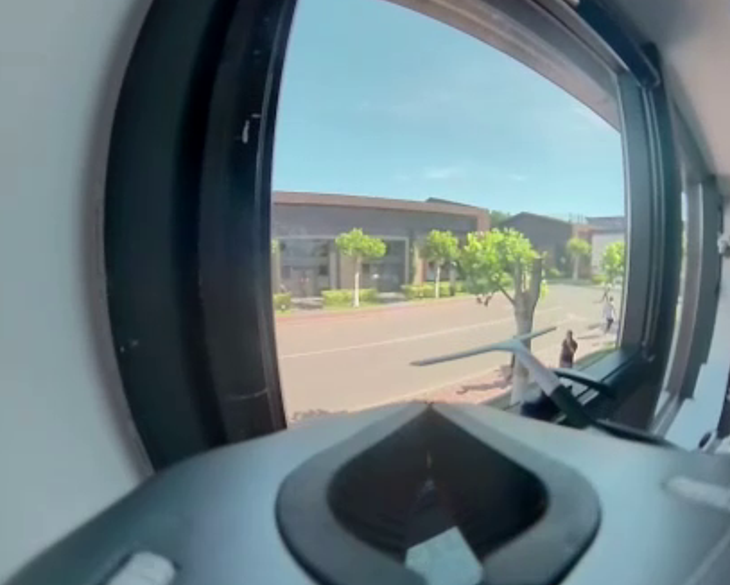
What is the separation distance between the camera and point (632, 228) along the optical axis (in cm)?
44.5

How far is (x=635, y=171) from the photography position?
0.405 metres

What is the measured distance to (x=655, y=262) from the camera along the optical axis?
1.346 feet

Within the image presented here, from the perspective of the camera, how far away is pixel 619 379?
1.344ft

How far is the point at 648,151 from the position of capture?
14.47 inches

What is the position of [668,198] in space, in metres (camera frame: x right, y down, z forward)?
(0.688, -0.215, 0.364)

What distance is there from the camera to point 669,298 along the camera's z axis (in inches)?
16.00

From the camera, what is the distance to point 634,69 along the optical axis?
293 millimetres

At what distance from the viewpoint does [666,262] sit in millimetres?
395

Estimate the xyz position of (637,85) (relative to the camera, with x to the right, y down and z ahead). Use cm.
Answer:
(63.0, -50.5, 33.7)

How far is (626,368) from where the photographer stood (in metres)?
0.425

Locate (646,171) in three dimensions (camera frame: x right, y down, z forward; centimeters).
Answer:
(63.7, -28.0, 38.2)
